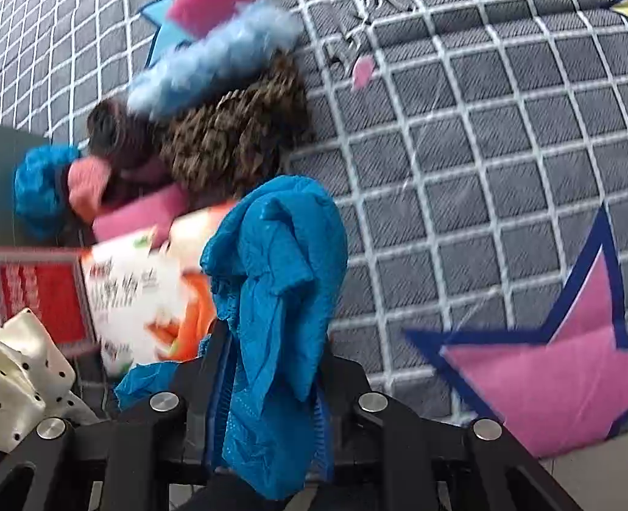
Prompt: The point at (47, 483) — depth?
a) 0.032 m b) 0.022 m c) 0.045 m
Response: c

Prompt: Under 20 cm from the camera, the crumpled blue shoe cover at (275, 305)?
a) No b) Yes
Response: b

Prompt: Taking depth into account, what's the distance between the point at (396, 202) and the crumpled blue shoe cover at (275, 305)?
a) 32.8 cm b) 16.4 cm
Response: b

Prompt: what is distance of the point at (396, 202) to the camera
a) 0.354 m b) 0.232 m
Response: b

